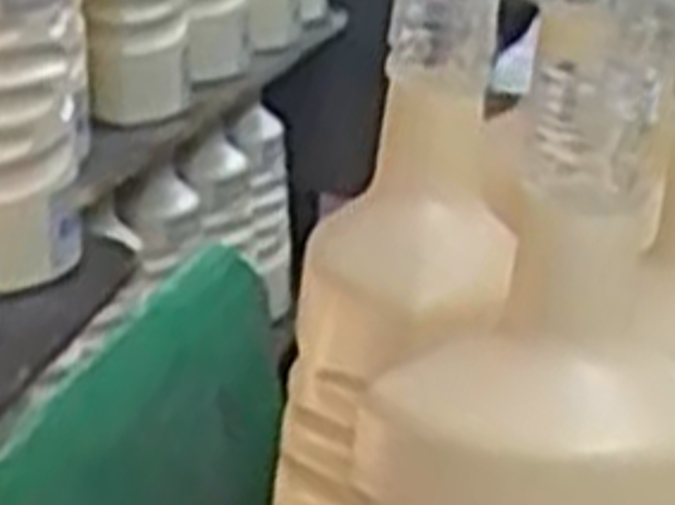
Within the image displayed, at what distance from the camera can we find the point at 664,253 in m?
0.52

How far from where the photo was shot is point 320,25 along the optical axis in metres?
1.32

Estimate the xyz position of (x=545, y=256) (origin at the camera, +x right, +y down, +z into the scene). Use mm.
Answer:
(50, 1, 466)

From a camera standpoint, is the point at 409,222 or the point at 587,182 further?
the point at 409,222

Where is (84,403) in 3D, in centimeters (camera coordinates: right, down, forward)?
(-11.2, 6.7, 83.3)

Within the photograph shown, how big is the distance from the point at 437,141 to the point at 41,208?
403mm

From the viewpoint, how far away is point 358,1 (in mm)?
1343

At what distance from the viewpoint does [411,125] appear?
554 mm

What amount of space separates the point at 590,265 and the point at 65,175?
0.49 metres

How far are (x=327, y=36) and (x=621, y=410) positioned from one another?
88.8cm

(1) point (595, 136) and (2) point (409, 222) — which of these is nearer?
(1) point (595, 136)

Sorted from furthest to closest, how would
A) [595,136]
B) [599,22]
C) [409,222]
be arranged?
1. [599,22]
2. [409,222]
3. [595,136]

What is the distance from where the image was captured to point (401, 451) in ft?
1.54

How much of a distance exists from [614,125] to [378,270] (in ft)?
0.41

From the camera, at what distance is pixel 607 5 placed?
24.63 inches

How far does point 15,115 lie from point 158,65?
287mm

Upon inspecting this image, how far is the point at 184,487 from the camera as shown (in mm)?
914

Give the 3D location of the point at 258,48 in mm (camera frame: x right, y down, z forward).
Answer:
(-53, -137, 1273)

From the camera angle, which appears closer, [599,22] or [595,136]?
[595,136]

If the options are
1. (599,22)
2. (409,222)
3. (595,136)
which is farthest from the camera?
(599,22)

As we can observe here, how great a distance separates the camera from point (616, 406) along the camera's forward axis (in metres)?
0.46

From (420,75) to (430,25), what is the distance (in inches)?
0.57

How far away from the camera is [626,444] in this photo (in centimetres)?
47.1
